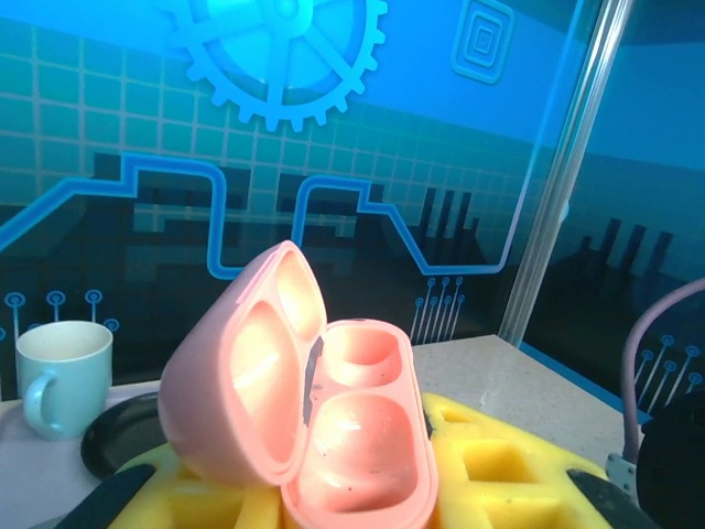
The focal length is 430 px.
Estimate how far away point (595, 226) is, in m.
0.814
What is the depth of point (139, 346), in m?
0.551
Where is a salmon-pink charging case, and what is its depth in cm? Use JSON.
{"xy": [302, 405], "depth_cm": 7.0}
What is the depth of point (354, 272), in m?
0.693
